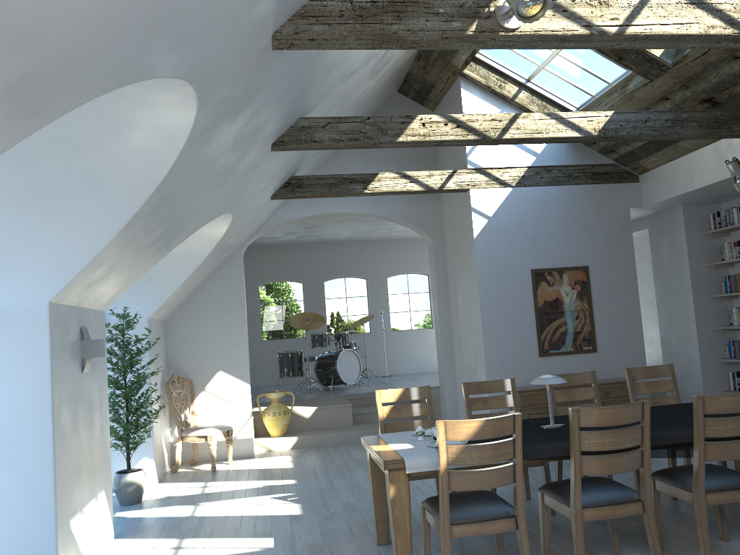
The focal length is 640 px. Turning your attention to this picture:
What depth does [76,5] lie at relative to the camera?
1922 millimetres

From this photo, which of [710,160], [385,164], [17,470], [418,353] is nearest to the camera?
[17,470]

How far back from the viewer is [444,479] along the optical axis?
3355 mm

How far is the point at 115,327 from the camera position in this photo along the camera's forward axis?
20.4 ft

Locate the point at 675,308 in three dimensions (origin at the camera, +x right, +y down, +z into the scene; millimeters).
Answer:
(3965, 408, 8322)

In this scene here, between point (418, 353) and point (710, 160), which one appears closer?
point (710, 160)

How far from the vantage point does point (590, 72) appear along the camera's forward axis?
702cm

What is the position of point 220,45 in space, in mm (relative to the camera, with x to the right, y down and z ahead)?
(-695, -1078, 2984)

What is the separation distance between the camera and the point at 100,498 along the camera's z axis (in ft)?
15.5

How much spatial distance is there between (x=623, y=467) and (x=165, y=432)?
5766mm

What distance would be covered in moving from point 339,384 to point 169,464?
4029mm

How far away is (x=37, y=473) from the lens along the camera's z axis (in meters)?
3.79

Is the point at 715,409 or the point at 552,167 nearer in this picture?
the point at 715,409

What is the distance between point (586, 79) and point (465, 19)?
414cm

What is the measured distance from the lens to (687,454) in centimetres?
398

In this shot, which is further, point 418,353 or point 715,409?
point 418,353

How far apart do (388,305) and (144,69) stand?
11.5 m

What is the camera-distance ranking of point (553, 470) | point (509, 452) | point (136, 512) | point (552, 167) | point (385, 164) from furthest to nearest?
point (385, 164) > point (552, 167) > point (553, 470) > point (136, 512) > point (509, 452)

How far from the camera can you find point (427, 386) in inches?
211

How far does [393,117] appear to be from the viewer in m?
5.53

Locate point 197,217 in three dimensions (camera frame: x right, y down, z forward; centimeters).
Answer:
(-141, -49, 524)

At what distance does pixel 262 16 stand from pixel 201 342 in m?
5.78

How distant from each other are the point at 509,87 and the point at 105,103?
5605 millimetres
